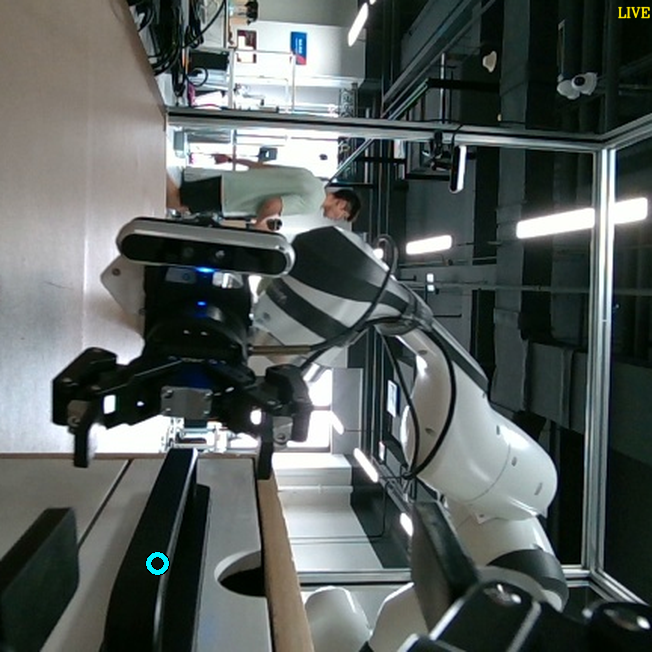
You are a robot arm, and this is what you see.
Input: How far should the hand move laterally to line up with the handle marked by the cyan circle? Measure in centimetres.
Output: Left 2.8cm
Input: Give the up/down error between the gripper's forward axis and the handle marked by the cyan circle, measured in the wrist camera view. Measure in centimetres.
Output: Down 2.0cm
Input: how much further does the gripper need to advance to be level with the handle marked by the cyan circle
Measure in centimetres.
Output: 1.1cm
